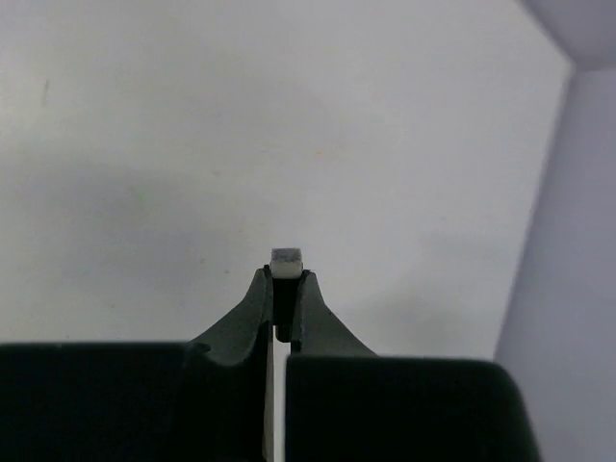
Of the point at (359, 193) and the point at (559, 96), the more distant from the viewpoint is the point at (559, 96).
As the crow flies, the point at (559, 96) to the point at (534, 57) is 4.8 in.
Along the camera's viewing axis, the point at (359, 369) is 1.3 in out.
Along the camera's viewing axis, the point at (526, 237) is 26.8 in out.
